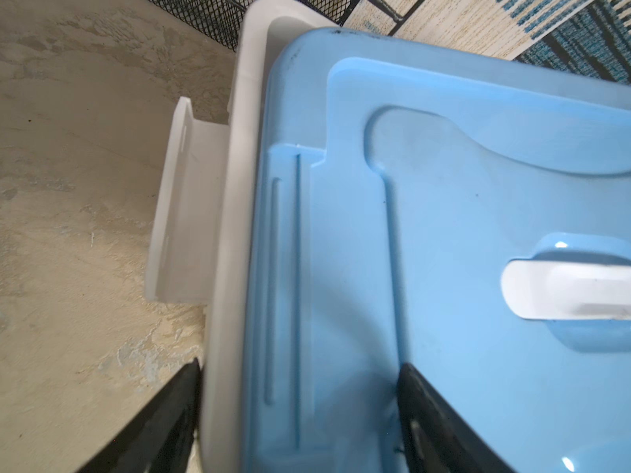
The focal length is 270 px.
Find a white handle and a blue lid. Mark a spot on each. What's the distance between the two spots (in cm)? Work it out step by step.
White handle: pixel (549, 289), depth ≈ 13.0 cm
Blue lid: pixel (441, 163), depth ≈ 13.1 cm
Gap across the image ≈ 7.9 cm
Depth gap = 13.1 − 13.0 = 0.1 cm
Total distance = √(gap across the image² + depth gap²) = √(7.9² + 0.1²) = 7.9 cm
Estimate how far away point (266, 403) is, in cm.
8.2
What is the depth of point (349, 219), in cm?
11.1
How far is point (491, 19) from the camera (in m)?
0.322
